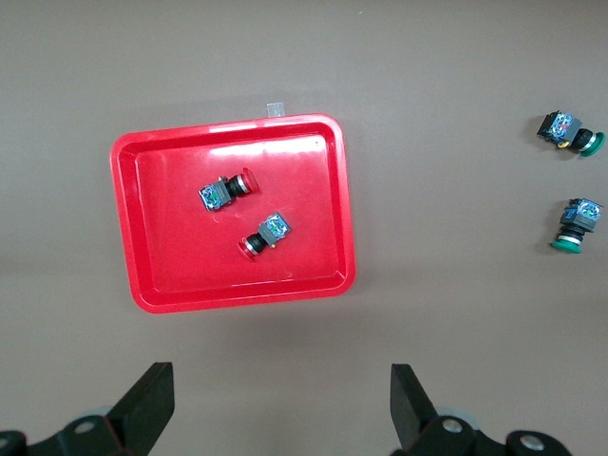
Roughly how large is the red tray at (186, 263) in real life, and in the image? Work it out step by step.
Actual size ~ 33.4 cm
Edge pixels: (120, 225), (349, 202)
Apparent size = sqrt((349 - 120)**2 + (225 - 202)**2) = 230 px
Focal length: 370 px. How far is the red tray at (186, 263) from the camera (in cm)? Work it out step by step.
Depth = focal length * actual size / apparent size = 370 * 33.4 / 230 = 53.7 cm
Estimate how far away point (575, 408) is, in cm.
59.6
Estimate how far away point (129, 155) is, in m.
0.53
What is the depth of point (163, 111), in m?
0.54
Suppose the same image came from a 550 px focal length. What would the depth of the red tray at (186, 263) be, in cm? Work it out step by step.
Depth = focal length * actual size / apparent size = 550 * 33.4 / 230 = 79.9 cm
